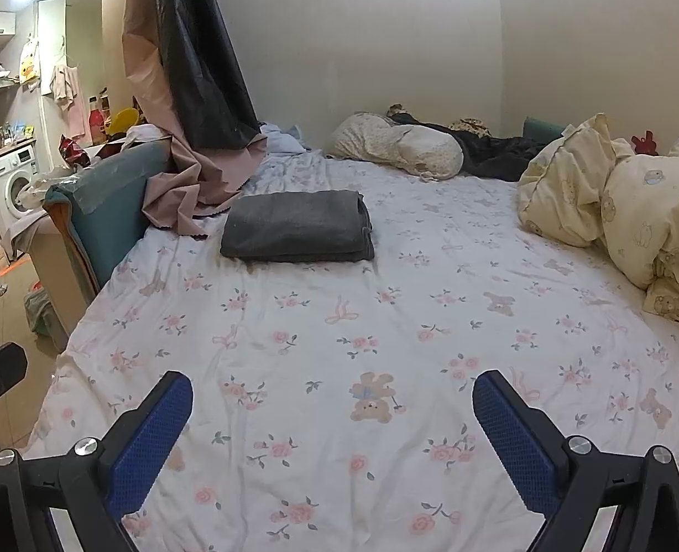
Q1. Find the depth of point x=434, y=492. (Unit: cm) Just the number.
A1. 25.6

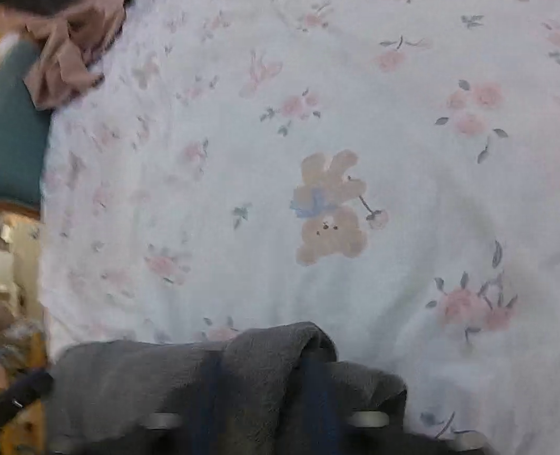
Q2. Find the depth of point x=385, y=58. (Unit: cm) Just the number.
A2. 20.5

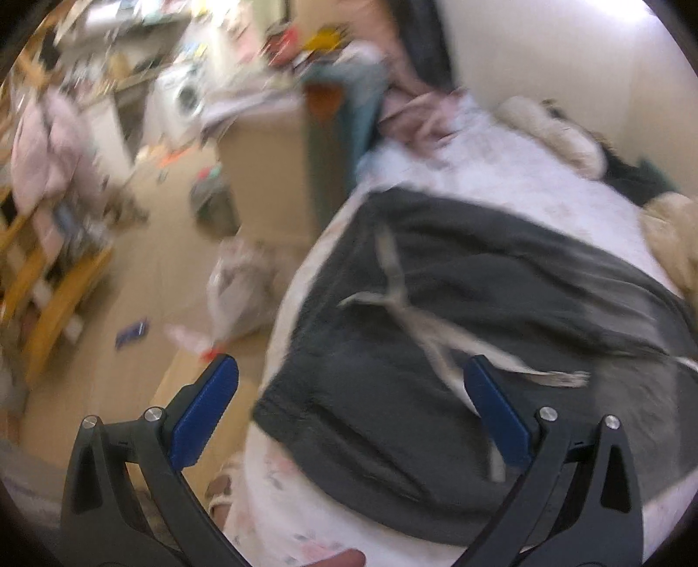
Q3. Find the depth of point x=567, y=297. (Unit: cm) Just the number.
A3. 31.4

